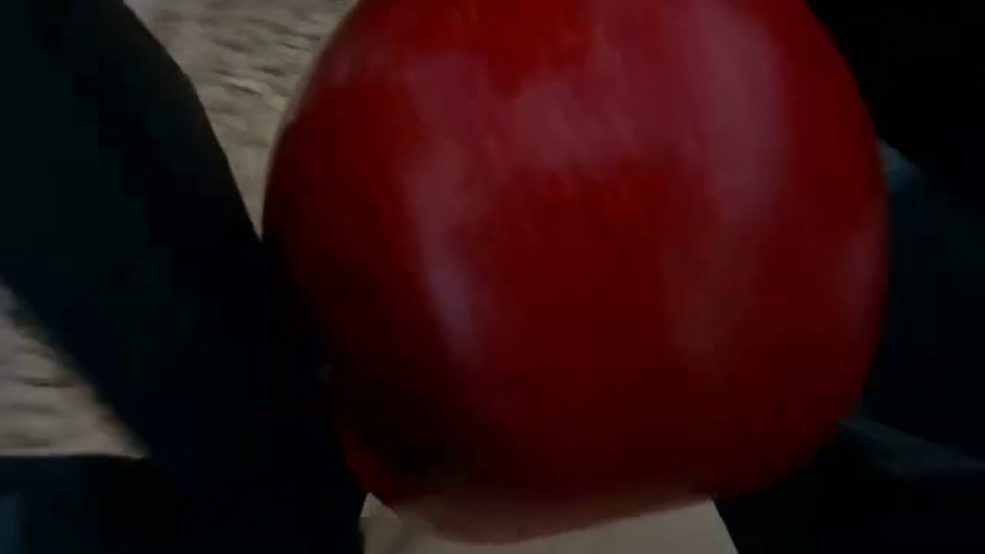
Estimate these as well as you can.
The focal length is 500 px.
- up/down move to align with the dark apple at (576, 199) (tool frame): Up: 4.6 centimetres.
